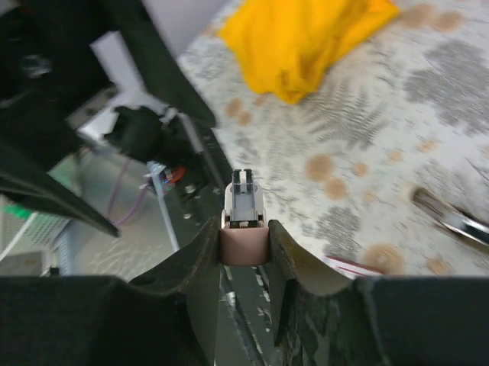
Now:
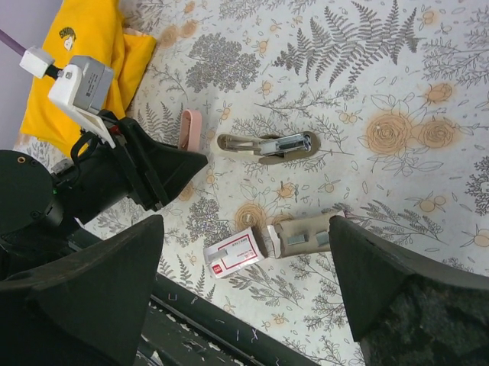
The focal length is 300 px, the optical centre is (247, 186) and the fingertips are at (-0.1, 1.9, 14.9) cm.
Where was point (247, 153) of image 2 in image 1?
[426, 211]
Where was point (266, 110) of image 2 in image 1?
[474, 175]
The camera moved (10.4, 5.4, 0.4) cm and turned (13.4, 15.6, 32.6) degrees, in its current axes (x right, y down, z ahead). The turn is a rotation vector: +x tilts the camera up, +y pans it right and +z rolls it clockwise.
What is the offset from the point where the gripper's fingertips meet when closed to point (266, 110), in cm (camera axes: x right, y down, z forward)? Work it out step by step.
In image 1: (474, 175)
Lens distortion: small
Without the rotation = (474, 175) rotated by (-13.4, -15.6, -32.6) degrees = (349, 157)
Parallax in x = 349 − 266 = 83 px
Pixels from centre = 349 − 247 = 102 px
Depth = (focal length × move right − pixels from centre × move ahead) / parallax = (300 × 10.4 − 102 × 0.4) / 83 = (3120 − 40.8) / 83 = 3079.2 / 83 = 37.1 cm
Right of the camera = (x − centre x) × depth / focal length = (266 − 247) × 37.1 / 300 = 2.3 cm
Down from the camera = (y − centre y) × depth / focal length = (110 − 186) × 37.1 / 300 = -9.4 cm
Offset = (right, down, depth) − fingertips = (2.3, -9.4, 37.1) − (-0.1, 1.9, 14.9) = (2.4, -11.3, 22.2) cm
Between the fingers? no
